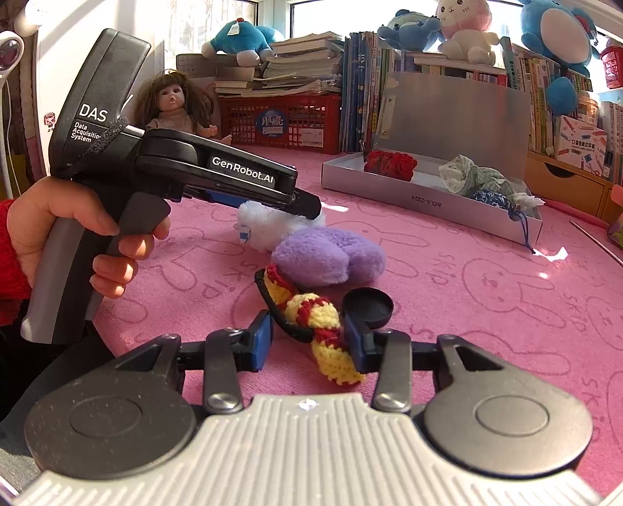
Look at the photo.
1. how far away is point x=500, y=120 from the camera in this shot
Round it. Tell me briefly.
Seen from the camera, point x=500, y=120 lies at a depth of 17 in.
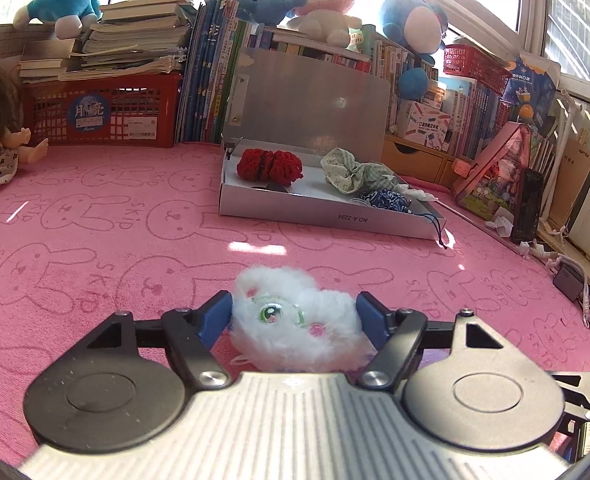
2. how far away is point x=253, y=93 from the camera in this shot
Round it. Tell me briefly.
Seen from the camera, point x=253, y=93 lies at a depth of 18 in.
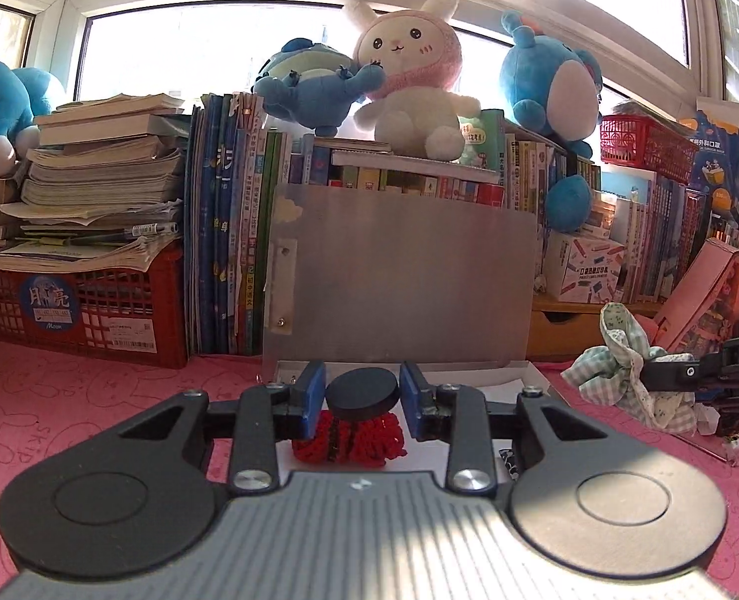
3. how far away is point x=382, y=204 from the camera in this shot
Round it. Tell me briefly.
Seen from the camera, point x=382, y=204 lies at a depth of 15 in.
